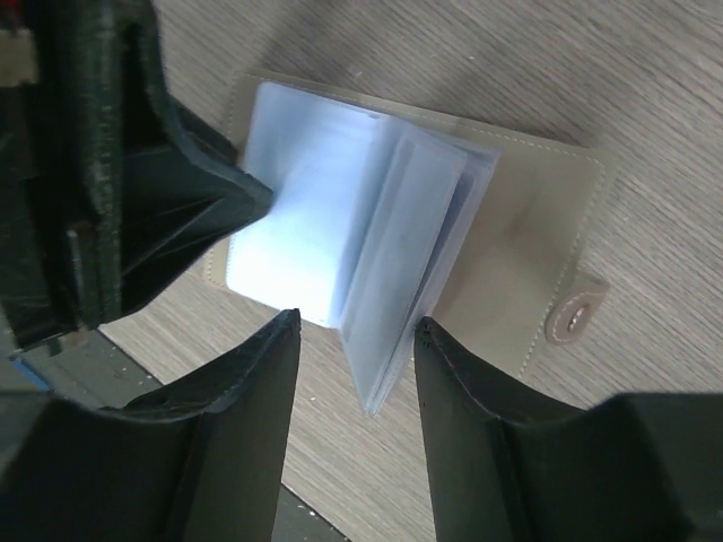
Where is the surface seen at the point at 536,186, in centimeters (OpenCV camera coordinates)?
(6.8, -3.3, 17.3)

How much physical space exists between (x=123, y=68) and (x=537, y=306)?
165 mm

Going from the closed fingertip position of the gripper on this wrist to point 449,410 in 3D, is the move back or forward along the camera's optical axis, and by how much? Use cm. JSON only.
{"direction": "back", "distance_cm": 6.1}

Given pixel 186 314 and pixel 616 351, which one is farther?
pixel 186 314

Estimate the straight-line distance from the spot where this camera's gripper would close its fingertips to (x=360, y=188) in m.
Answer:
0.06

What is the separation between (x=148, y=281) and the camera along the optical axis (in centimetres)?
14.6

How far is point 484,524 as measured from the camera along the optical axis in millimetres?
71

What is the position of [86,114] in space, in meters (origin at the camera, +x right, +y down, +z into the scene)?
(-0.051, -0.029, 0.081)

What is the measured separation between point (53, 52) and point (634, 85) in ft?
0.57

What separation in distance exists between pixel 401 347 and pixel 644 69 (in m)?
0.13

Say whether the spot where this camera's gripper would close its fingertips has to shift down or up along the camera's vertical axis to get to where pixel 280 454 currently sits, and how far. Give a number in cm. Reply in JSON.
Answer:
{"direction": "down", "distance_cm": 3.1}

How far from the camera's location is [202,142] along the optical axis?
169 millimetres

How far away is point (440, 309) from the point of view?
0.642 feet

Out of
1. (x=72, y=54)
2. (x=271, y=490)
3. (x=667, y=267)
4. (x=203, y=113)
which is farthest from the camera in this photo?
(x=203, y=113)

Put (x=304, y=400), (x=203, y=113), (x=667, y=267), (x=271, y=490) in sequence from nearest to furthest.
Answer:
1. (x=271, y=490)
2. (x=667, y=267)
3. (x=203, y=113)
4. (x=304, y=400)

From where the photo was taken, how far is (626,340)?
0.592ft

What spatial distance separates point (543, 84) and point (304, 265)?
11.8cm

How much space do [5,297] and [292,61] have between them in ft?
0.45

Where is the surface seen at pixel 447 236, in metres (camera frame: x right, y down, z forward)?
(0.026, -0.010, 0.135)

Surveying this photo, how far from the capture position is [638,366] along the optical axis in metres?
0.18

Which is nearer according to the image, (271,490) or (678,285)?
(271,490)

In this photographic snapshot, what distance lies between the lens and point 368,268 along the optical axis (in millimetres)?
177

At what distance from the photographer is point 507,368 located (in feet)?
0.64

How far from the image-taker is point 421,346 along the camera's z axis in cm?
12.7

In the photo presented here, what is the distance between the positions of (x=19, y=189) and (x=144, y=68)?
0.105ft

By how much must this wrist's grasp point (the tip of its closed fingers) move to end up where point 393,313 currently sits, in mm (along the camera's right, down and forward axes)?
(13, -3, 3)

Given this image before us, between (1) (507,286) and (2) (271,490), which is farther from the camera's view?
(1) (507,286)
